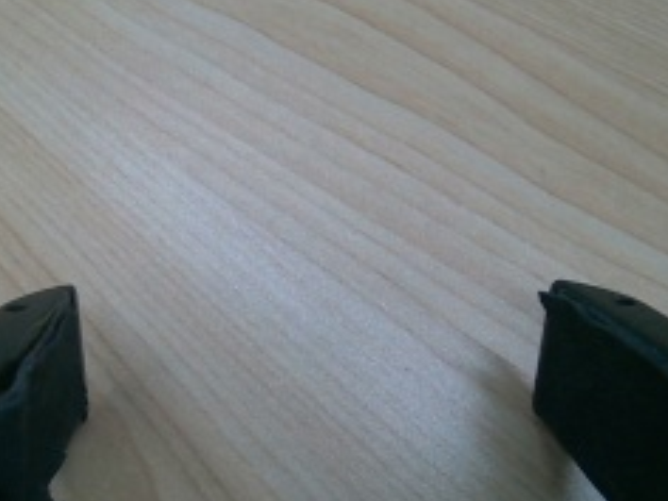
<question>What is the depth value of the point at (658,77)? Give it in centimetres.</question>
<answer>15.2</answer>
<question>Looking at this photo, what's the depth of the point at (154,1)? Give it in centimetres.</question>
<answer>15.2</answer>
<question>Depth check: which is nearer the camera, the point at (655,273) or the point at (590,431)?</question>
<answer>point at (590,431)</answer>
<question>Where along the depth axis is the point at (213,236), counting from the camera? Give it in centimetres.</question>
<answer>11.8</answer>
